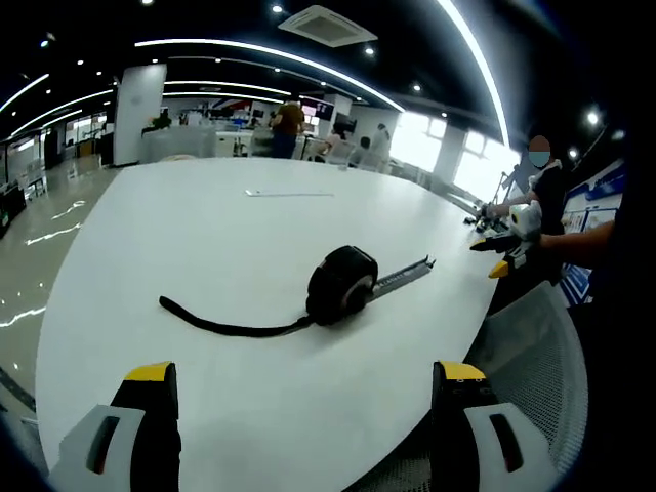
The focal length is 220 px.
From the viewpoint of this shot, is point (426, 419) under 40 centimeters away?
Yes

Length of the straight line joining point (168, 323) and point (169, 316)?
Roughly 1.1 centimeters

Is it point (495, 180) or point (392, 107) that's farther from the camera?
Point (392, 107)

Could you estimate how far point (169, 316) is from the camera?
Roughly 20.3 centimeters

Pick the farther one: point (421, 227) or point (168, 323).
Point (421, 227)

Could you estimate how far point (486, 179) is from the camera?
Roughly 345.6 centimeters

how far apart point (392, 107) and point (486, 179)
Roughly 341.6 centimeters

